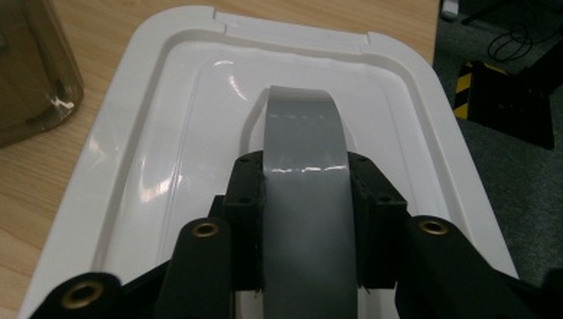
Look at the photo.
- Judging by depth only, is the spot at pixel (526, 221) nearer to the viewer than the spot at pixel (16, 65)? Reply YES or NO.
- NO
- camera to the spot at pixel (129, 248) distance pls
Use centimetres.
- 14.1 centimeters
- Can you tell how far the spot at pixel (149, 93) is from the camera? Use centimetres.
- 18.8 centimeters
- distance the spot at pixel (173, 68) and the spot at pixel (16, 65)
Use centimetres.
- 8.4 centimeters
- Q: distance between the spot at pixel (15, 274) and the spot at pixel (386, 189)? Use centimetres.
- 16.3 centimeters
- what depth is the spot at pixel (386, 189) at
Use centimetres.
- 8.0 centimeters
